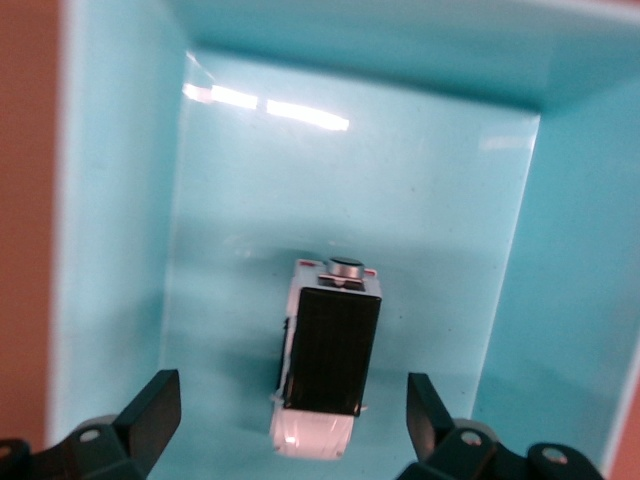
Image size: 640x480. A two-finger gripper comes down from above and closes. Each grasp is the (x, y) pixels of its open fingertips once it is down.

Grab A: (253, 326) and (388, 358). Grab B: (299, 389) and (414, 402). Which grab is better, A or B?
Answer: A

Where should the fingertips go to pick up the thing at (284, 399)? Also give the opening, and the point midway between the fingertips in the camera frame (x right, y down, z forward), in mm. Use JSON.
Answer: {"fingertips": [[265, 343], [375, 358]], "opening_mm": 68, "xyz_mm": [-1, 66, 235]}

